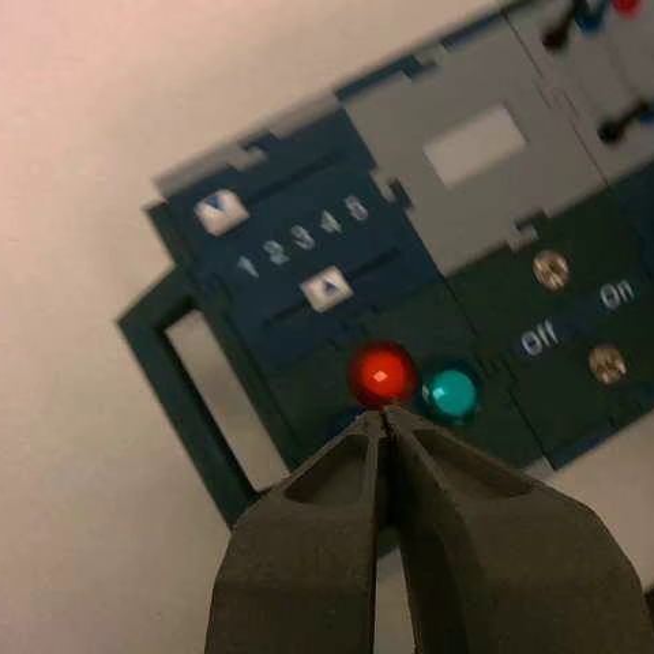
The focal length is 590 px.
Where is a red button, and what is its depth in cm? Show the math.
Pixel: (382, 372)
Endpoints: (352, 382), (414, 364)
Size in the image = sqrt((414 - 352)^2 + (382 - 364)^2) = 65 px
Actual size ≈ 3.0 cm
Distance from the camera = focal length * actual size / size in the image = 590 * 3.0 / 65 = 27.2 cm
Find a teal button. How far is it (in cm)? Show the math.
Pixel: (451, 391)
Endpoints: (431, 374), (471, 414)
Size in the image = sqrt((471 - 431)^2 + (414 - 374)^2) = 57 px
Actual size ≈ 2.6 cm
Distance from the camera = focal length * actual size / size in the image = 590 * 2.6 / 57 = 26.9 cm
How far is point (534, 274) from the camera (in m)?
0.29
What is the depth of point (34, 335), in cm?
36.0
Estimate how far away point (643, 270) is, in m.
0.30
